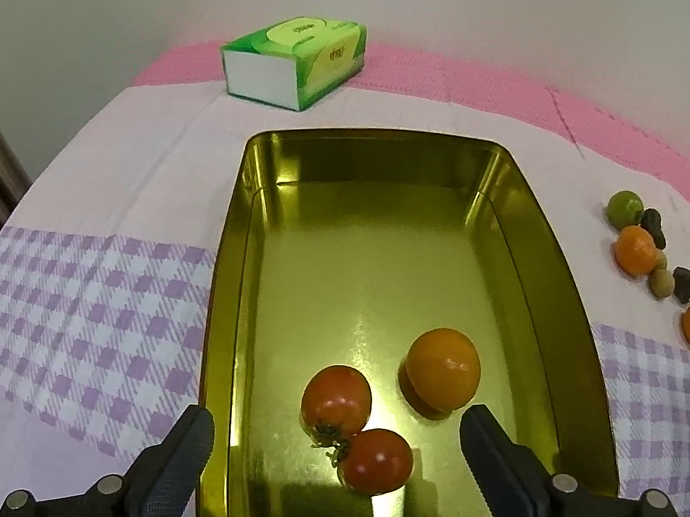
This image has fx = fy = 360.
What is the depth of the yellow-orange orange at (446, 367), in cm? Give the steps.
Real size ≈ 3.5 cm
Endpoints: (411, 385), (477, 352)
Apparent size = √((477 − 411)² + (385 − 352)²) = 74 px
Depth = focal length × real size ÷ apparent size = 360 × 3.5 ÷ 74 = 17.0 cm
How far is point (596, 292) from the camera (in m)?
0.22
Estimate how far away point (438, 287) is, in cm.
21.1
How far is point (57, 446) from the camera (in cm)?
15.4
